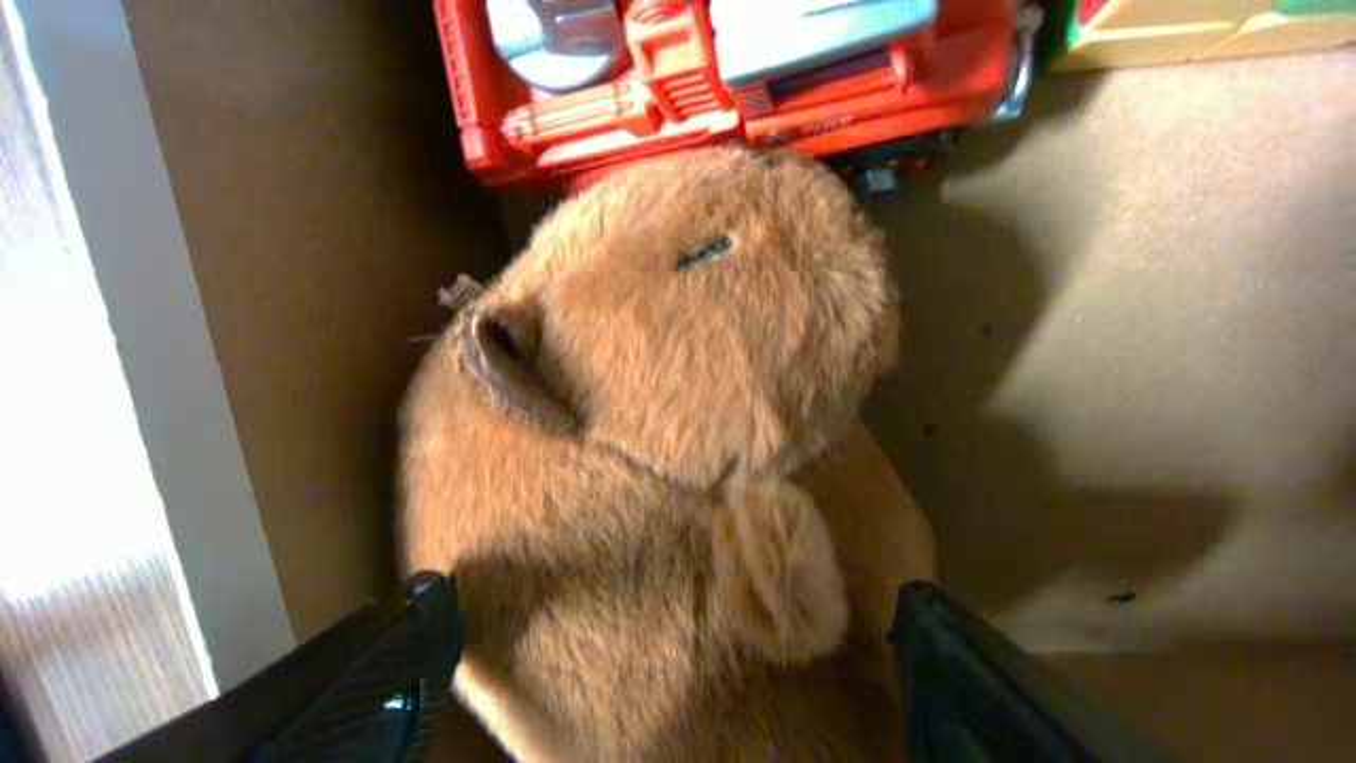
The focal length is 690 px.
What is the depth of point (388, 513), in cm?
10.6
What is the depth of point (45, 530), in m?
0.24
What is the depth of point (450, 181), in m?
0.14
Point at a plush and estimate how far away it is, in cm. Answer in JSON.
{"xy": [659, 403], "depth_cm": 8.8}
